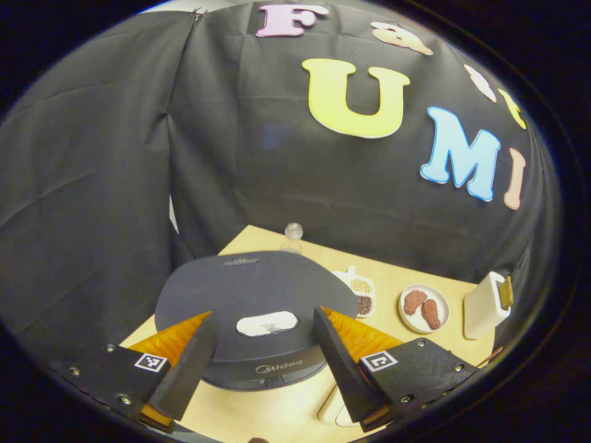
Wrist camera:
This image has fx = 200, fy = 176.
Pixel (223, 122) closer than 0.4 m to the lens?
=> no
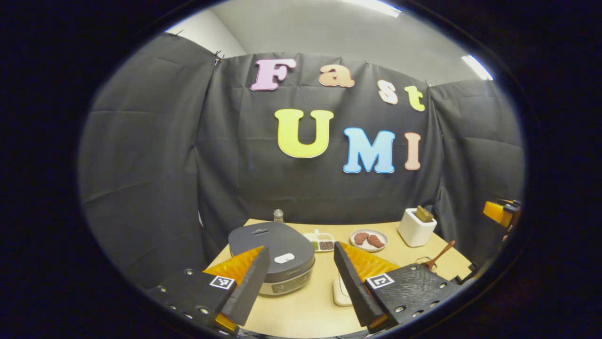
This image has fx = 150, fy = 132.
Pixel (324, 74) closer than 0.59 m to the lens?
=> no
